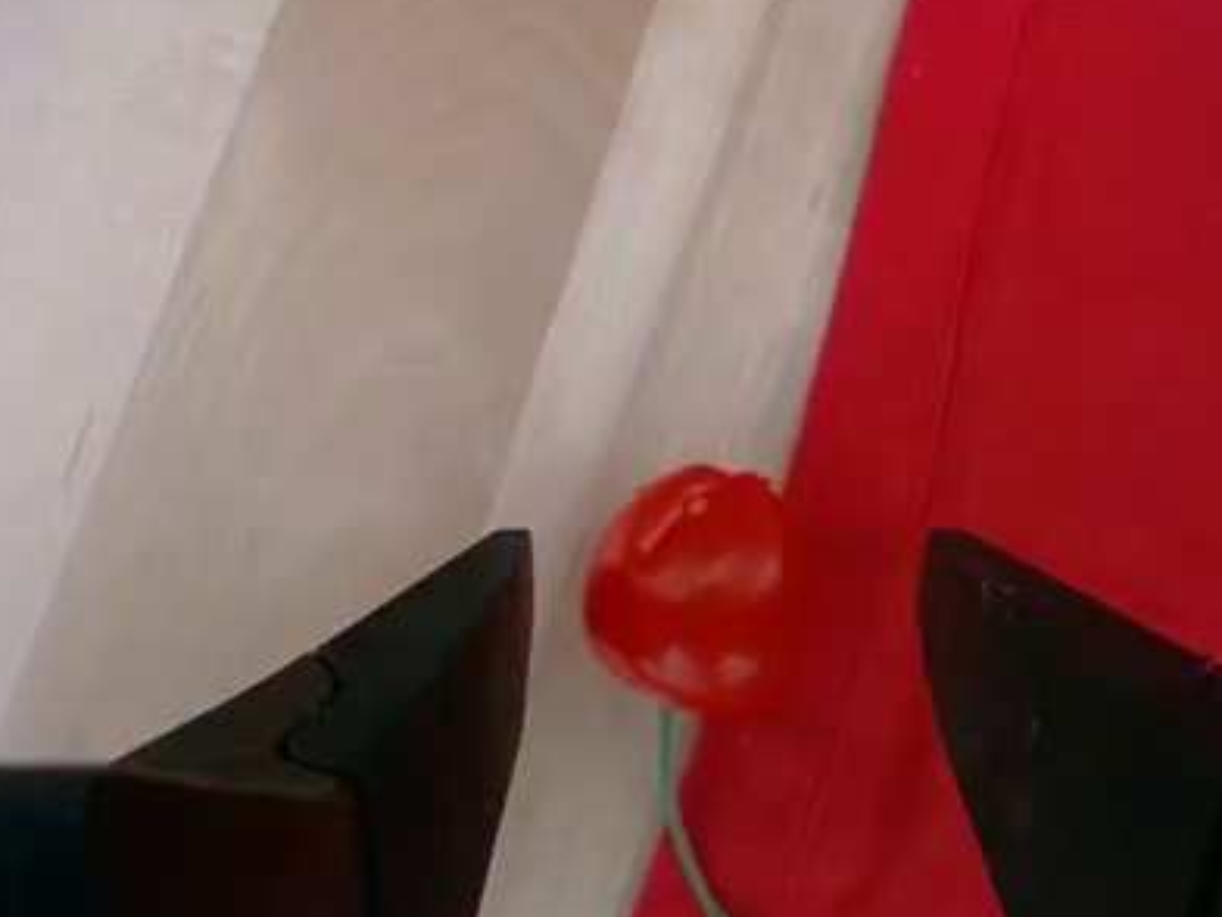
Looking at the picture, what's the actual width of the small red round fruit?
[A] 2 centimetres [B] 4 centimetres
[A] 2 centimetres

